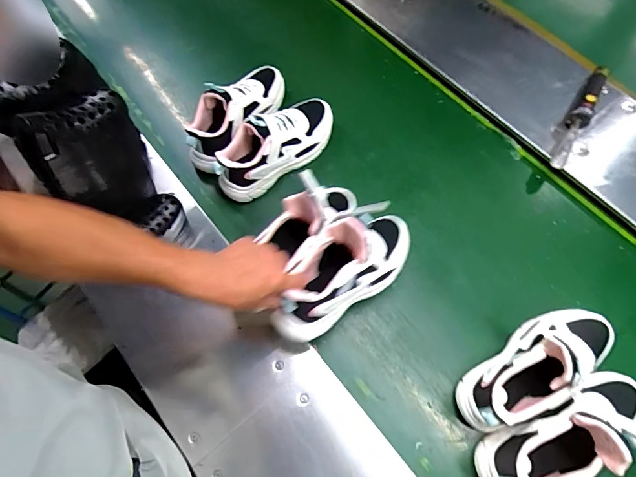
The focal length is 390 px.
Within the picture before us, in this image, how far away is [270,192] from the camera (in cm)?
75.5

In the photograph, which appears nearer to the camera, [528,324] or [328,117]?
[528,324]

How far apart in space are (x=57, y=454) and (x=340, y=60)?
1231 mm

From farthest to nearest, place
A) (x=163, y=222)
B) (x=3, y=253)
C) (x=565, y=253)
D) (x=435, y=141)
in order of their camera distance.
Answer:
1. (x=435, y=141)
2. (x=565, y=253)
3. (x=163, y=222)
4. (x=3, y=253)

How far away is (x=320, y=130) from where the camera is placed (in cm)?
75.0

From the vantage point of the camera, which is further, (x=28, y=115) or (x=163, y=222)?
(x=163, y=222)

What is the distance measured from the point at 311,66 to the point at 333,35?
0.187 meters

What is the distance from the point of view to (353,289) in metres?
0.558

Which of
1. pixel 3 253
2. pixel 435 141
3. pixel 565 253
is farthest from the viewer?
pixel 435 141

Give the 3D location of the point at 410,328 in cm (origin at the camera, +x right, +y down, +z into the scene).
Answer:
(15.7, 15.2, 65.6)

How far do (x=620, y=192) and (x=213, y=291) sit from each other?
773 millimetres

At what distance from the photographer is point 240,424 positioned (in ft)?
1.863

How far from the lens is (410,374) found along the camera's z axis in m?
0.619

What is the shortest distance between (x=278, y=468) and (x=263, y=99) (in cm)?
64.7

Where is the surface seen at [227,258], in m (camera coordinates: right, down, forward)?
(-0.106, 0.024, 0.455)

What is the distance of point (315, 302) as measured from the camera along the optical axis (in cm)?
52.0

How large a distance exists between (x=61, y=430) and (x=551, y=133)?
33.05 inches

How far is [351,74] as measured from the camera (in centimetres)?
127.2

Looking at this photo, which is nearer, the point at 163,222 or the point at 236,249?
the point at 236,249

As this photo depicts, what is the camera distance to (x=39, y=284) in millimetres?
1441

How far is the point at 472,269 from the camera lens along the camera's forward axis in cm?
69.9

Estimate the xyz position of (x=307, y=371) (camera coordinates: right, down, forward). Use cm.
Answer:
(-1.6, 20.6, 59.5)

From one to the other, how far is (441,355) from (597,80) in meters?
0.610
